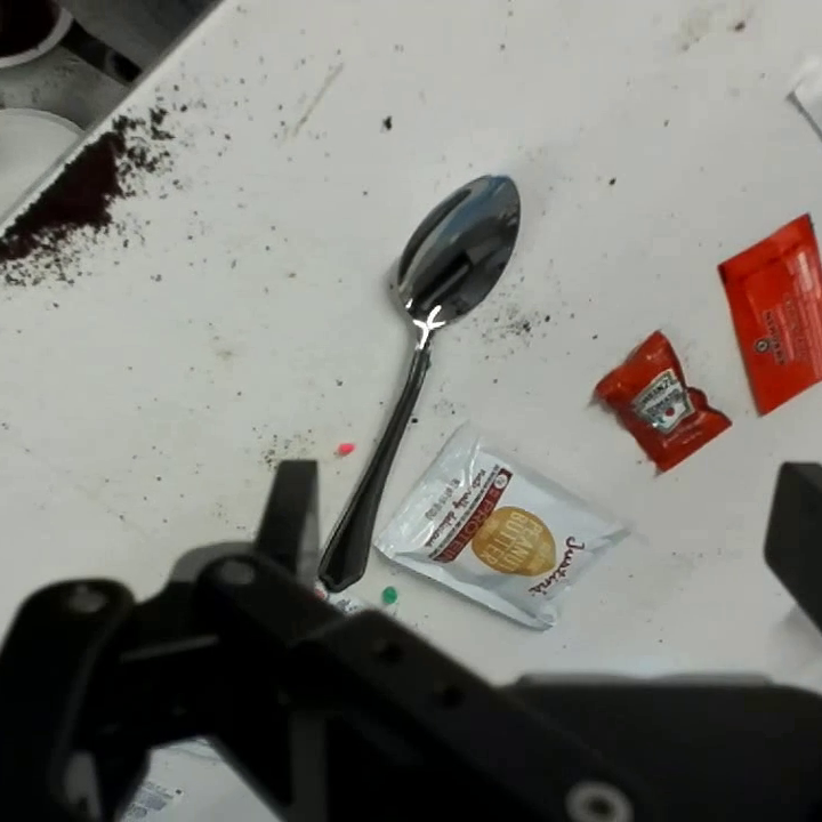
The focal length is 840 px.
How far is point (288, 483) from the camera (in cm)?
14.4
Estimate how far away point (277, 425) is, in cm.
33.7
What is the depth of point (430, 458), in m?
0.362
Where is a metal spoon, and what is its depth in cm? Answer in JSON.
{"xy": [457, 252], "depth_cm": 31.2}
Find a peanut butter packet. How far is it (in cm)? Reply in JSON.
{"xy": [505, 526], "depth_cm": 37.7}
